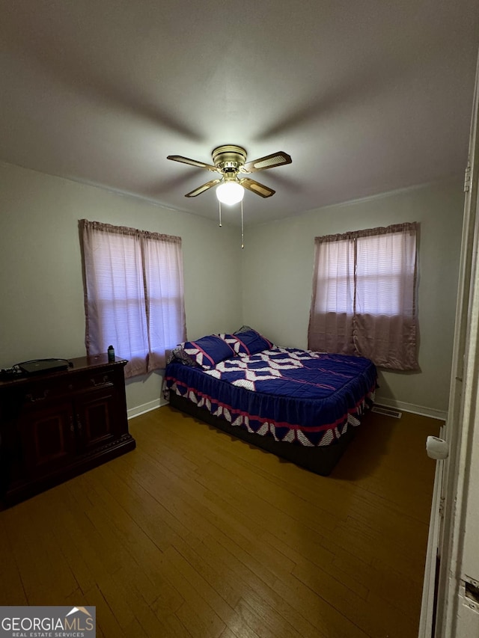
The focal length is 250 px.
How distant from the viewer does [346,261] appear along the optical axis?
3.16 meters

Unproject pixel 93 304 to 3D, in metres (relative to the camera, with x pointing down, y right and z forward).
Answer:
(-0.15, -1.50, 2.58)

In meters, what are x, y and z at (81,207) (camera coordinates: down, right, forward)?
(-1.11, -1.57, 2.49)

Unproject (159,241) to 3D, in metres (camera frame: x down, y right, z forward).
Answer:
(-0.95, -0.99, 3.07)

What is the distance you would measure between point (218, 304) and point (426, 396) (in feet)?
9.52

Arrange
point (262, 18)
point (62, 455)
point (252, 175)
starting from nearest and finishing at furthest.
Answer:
point (262, 18) < point (62, 455) < point (252, 175)

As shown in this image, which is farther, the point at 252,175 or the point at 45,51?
the point at 252,175

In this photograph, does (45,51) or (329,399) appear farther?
(329,399)

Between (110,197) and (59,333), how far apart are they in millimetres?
1519

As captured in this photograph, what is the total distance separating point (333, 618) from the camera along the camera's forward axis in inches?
44.0

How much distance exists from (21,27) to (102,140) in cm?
77

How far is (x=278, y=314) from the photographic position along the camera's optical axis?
396 centimetres

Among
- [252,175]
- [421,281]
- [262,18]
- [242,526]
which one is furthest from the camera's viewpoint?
[421,281]

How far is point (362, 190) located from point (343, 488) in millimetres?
2877

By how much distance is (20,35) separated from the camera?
1.07 m

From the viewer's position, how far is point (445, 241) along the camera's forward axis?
261 centimetres

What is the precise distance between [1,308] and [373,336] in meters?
3.74

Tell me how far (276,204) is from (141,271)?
1859 millimetres

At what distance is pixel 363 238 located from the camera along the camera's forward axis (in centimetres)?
303

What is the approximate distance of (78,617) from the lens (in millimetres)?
1132

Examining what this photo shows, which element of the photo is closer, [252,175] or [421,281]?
[252,175]

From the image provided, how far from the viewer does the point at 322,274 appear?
3.36m

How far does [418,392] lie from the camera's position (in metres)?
2.87
